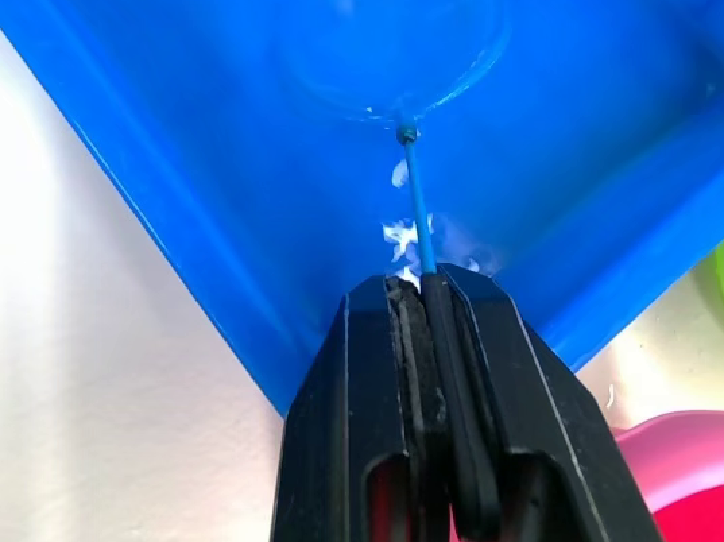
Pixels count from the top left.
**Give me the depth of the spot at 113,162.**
9.5 cm.

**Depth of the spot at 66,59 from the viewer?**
10.0 cm.

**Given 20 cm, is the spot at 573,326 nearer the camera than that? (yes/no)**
Yes.

